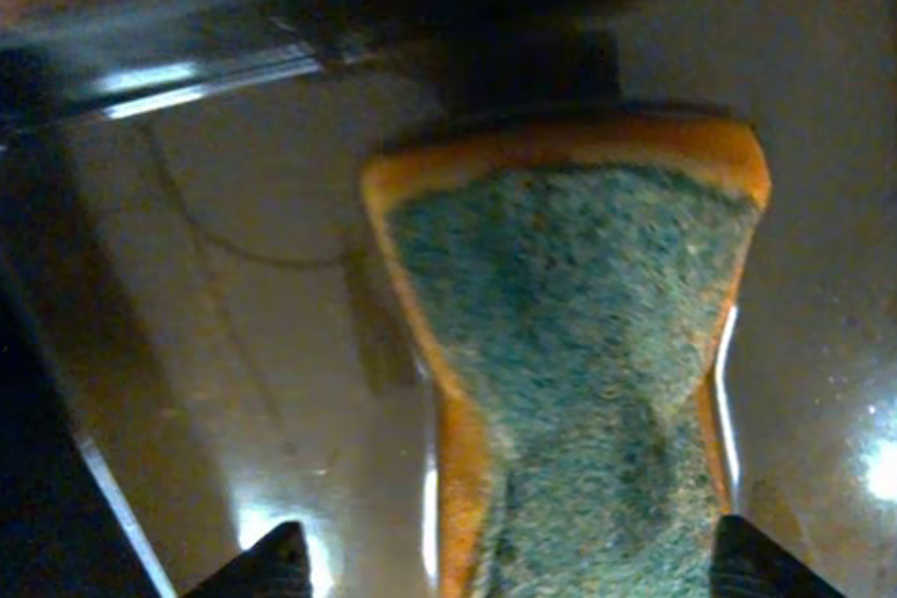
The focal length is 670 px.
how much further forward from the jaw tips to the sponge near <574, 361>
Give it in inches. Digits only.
0.8
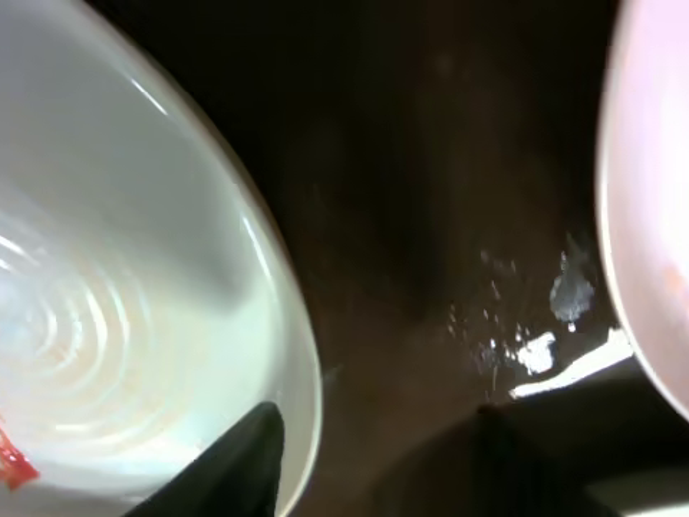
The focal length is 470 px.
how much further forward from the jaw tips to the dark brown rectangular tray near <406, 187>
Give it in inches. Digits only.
1.1
